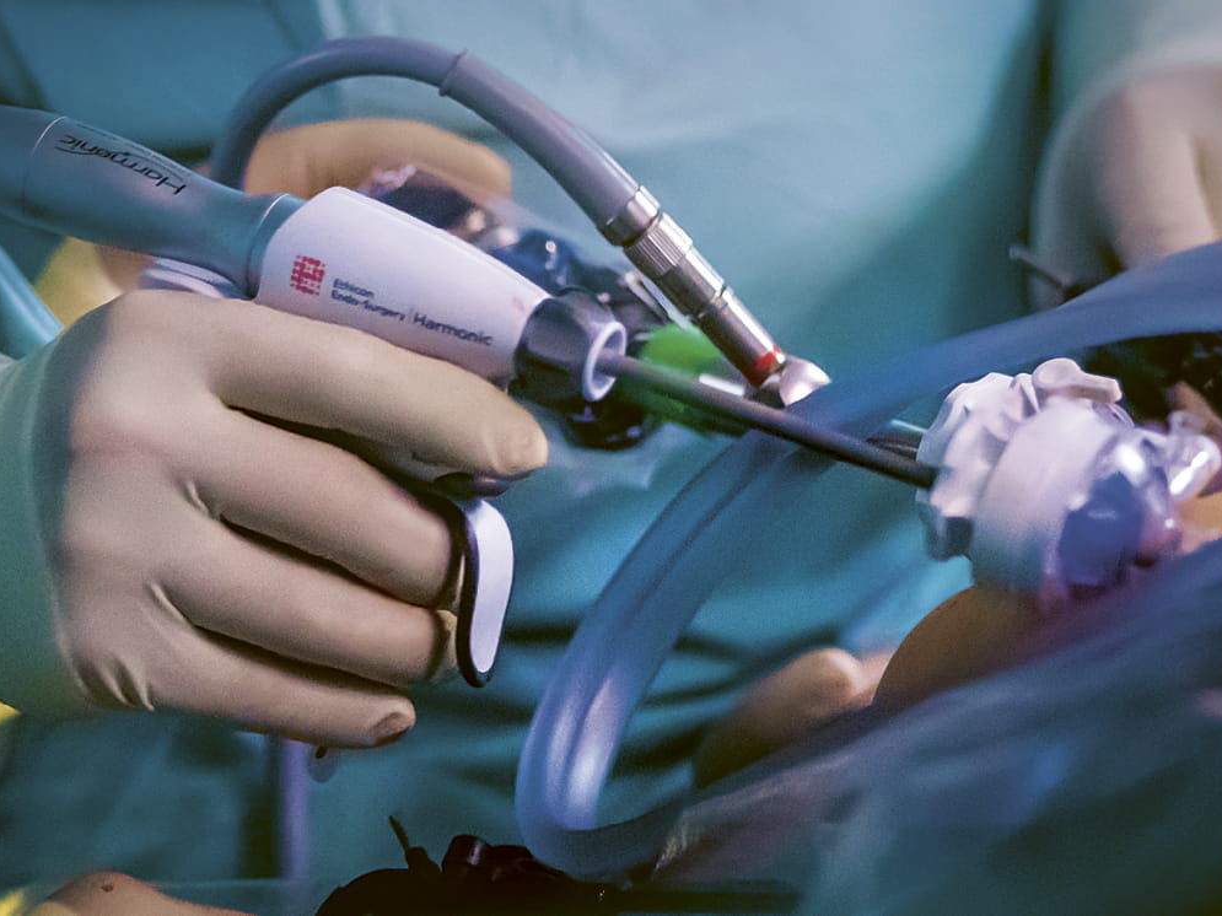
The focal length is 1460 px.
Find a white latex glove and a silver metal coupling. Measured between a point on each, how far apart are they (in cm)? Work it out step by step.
White latex glove: at (130, 506), depth ≈ 33.7 cm
Silver metal coupling: at (705, 297), depth ≈ 32.9 cm
Difference across the image ≈ 13.9 cm
Depth difference = 33.7 - 32.9 = 0.8 cm
Distance = √(difference across the image² + depth difference²) = √(13.9² + 0.8²) = 13.9 cm
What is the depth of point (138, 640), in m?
0.340
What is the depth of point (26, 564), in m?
0.345
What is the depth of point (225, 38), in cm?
48.5
